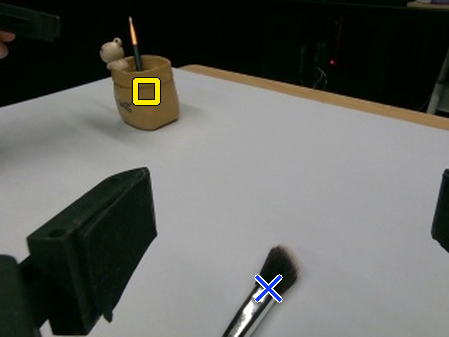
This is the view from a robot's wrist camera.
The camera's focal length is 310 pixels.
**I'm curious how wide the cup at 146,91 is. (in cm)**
7.7

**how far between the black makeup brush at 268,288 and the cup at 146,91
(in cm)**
28.5

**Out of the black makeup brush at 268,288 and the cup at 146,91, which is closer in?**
black makeup brush

